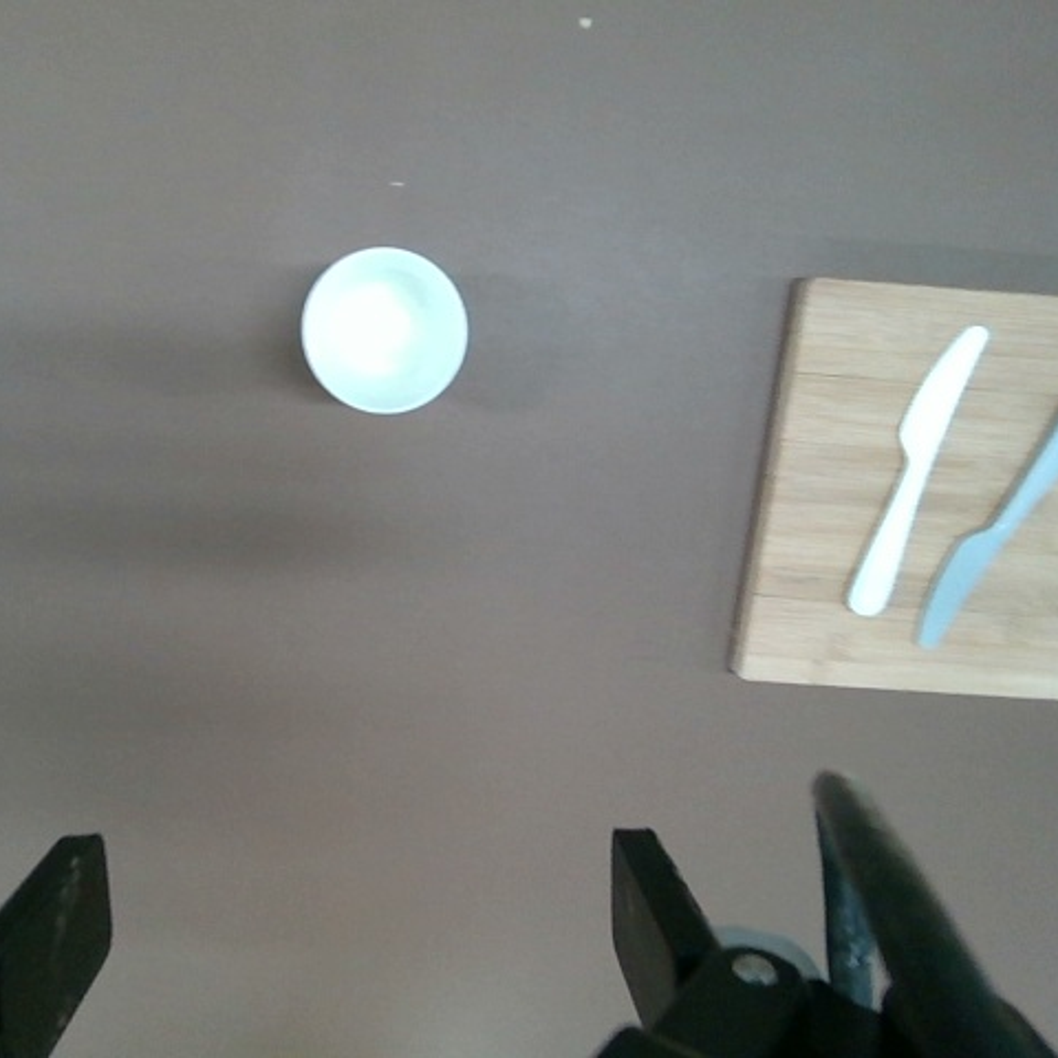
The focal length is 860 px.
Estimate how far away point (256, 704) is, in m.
0.53
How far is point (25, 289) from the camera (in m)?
0.47
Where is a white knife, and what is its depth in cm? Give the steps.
Position in the image: (931, 408)
Endpoints: (856, 610), (964, 330)
Span in pixels = sqrt((964 - 856)^2 + (610 - 330)^2) = 300 px
Real span ≈ 16.9 cm
Distance from the camera = focal length * real span / span in pixels = 860 * 16.9 / 300 = 48.4 cm
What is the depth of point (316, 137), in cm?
45.5
